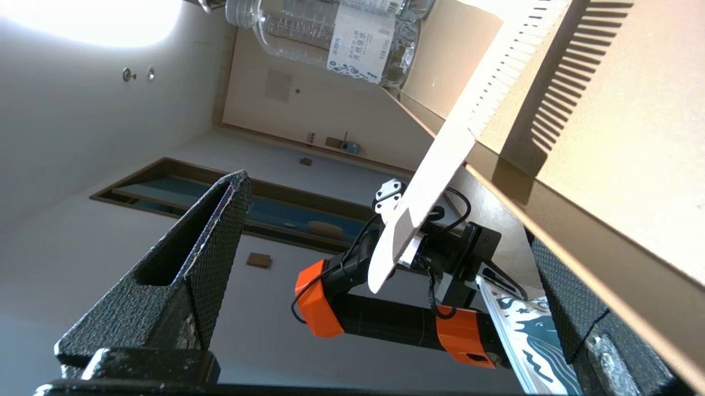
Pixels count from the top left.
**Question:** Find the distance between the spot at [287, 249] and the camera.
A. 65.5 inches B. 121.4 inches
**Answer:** A. 65.5 inches

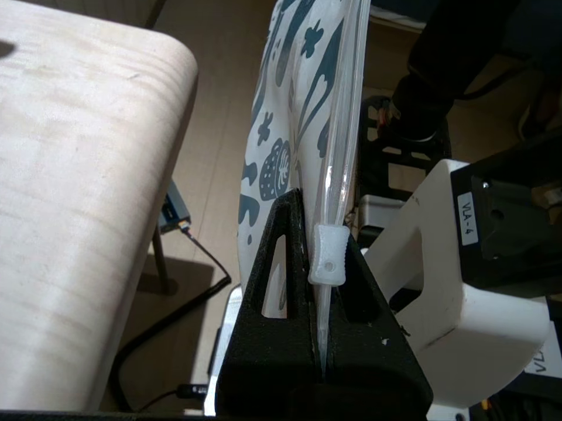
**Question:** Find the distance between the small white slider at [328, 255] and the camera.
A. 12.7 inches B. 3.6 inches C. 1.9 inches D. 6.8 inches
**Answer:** B. 3.6 inches

